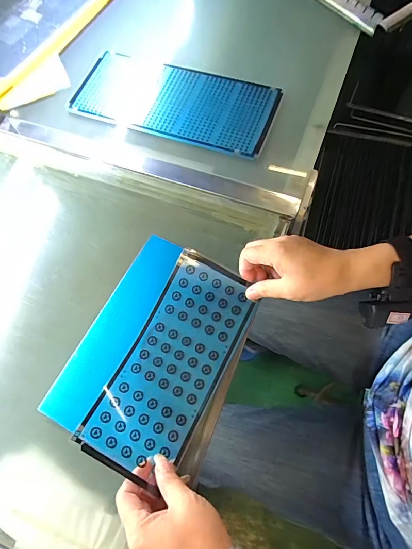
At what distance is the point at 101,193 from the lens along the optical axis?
494 millimetres

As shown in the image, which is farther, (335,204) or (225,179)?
(335,204)

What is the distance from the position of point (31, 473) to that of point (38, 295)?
0.21 m

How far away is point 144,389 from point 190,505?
0.421ft

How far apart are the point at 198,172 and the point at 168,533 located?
425 mm

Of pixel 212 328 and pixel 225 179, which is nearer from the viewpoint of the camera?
pixel 212 328

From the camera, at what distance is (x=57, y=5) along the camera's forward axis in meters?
0.62

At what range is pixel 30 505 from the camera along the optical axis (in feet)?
1.19

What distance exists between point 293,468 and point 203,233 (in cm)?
35.7

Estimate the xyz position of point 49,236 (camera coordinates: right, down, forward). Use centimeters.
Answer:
(-21.8, -5.3, 47.1)

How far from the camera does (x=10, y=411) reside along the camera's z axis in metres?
0.40

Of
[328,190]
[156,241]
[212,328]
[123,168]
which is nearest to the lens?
[212,328]

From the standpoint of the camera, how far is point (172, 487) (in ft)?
1.03

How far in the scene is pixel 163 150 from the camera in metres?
0.52

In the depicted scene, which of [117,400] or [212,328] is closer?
[117,400]

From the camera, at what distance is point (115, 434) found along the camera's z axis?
0.35 meters

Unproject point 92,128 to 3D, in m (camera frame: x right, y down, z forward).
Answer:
(-0.179, -0.230, 0.536)

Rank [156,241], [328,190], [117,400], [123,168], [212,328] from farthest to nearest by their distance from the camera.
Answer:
[328,190] → [123,168] → [156,241] → [212,328] → [117,400]

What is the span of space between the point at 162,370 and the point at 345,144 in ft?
3.72

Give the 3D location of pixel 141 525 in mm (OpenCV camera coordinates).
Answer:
(-56, 215, 285)

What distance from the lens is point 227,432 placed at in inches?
20.63

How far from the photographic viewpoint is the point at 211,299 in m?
0.42

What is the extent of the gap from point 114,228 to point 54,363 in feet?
0.64
